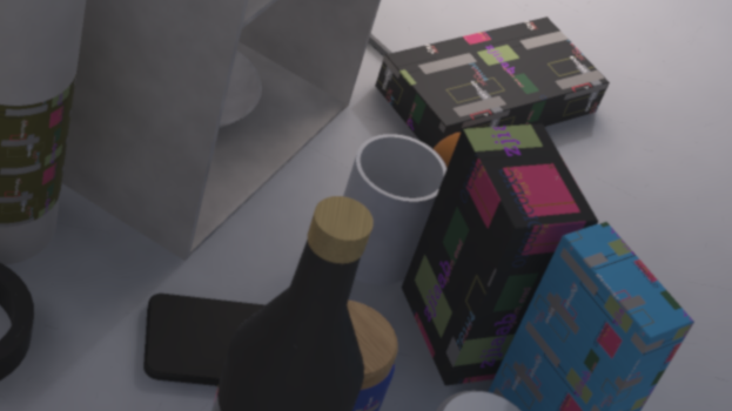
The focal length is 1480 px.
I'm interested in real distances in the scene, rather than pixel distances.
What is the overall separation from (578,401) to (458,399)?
109 mm

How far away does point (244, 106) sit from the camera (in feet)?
3.92

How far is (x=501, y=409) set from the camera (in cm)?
90.4

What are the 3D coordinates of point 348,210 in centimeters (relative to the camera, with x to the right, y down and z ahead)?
(-0.9, 0.3, 73.5)

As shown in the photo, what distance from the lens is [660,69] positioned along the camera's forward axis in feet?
4.59

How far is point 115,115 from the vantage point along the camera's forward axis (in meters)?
1.04

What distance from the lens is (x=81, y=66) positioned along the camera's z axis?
40.66 inches

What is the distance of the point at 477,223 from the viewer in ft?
3.27

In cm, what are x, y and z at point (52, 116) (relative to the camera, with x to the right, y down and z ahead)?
(-20.6, -5.8, 96.7)

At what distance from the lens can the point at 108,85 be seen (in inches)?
40.51

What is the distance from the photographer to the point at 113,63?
1.01 m

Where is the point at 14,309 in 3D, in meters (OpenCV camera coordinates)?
(-0.236, 0.070, 0.994)

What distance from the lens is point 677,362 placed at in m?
1.14

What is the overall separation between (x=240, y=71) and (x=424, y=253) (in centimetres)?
25.0
